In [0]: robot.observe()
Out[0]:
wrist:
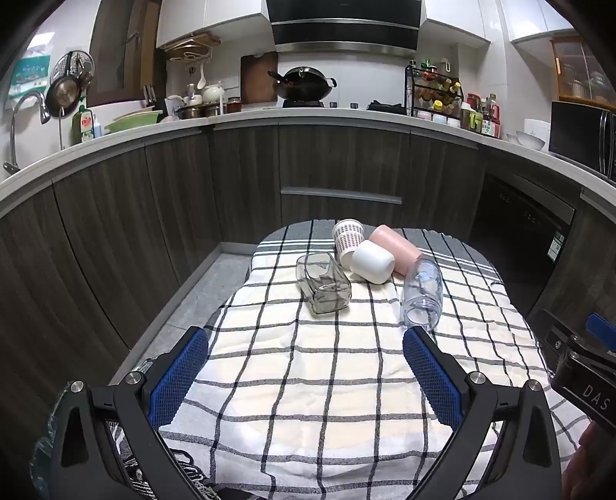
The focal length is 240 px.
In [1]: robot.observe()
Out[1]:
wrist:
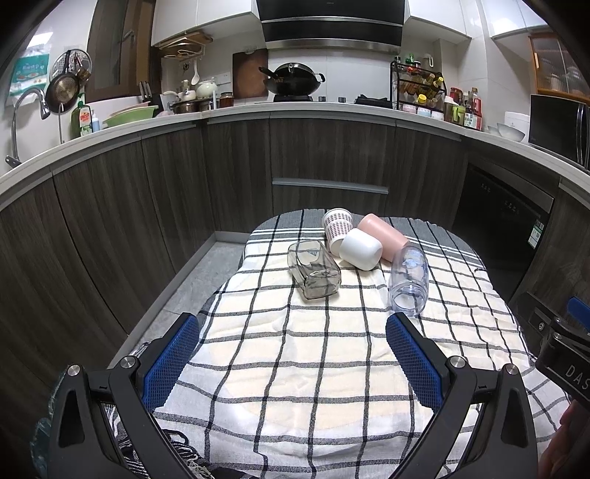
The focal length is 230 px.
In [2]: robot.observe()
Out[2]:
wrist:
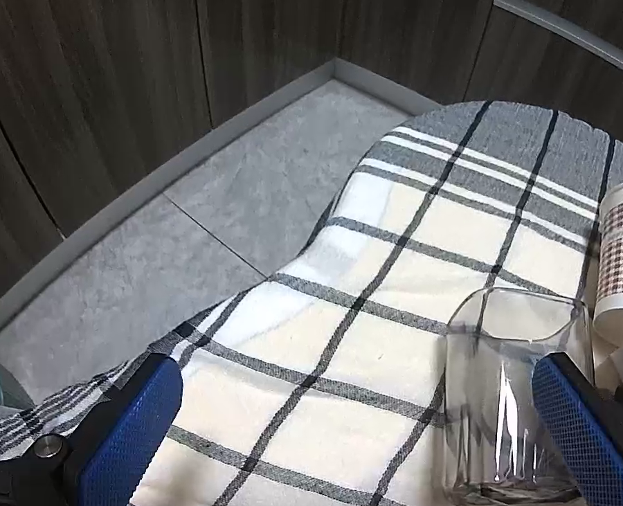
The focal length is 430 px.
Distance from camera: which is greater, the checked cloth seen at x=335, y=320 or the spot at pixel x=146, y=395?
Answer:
The checked cloth seen at x=335, y=320
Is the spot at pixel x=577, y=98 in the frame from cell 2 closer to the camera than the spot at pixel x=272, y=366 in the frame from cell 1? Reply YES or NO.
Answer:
NO
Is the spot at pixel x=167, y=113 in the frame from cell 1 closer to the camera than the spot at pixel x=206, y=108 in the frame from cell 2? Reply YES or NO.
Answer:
NO
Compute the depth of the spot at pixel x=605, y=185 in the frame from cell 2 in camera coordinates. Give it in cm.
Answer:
Approximately 30.0 centimetres
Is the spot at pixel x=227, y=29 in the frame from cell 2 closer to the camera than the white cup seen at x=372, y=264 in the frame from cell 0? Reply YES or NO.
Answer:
NO
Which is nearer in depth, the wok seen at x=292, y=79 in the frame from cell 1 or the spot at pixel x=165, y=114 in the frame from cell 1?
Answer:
The wok seen at x=292, y=79 in the frame from cell 1
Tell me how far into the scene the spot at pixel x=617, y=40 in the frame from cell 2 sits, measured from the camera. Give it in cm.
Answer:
Approximately 58.4 centimetres
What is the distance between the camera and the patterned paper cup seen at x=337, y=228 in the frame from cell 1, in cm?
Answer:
Approximately 45.6 centimetres
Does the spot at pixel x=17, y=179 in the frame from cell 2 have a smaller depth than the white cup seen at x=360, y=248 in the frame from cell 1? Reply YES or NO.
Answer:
NO
